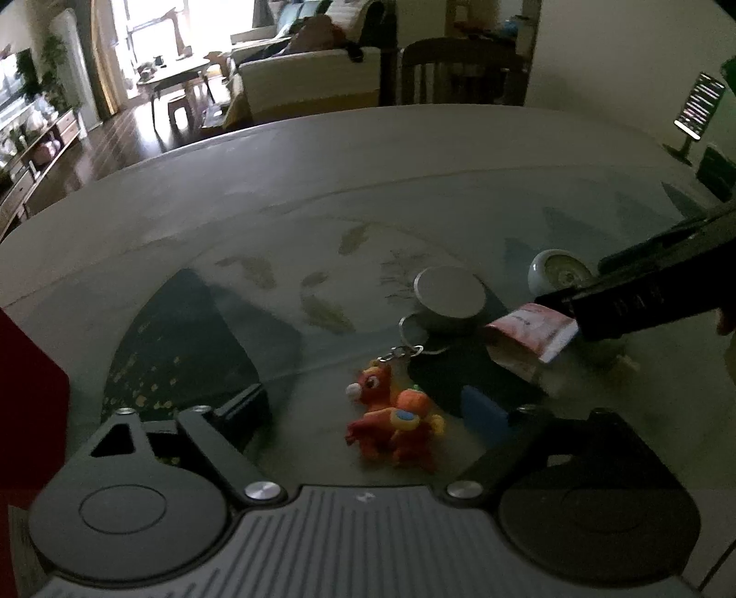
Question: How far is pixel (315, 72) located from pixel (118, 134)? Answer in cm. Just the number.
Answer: 253.9

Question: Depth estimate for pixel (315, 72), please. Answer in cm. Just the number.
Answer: 135.2

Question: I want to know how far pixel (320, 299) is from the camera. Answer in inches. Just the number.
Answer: 7.7

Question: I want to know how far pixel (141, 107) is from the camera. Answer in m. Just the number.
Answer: 2.965

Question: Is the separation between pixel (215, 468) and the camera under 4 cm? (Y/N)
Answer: N.

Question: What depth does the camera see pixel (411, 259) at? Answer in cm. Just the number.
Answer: 21.5

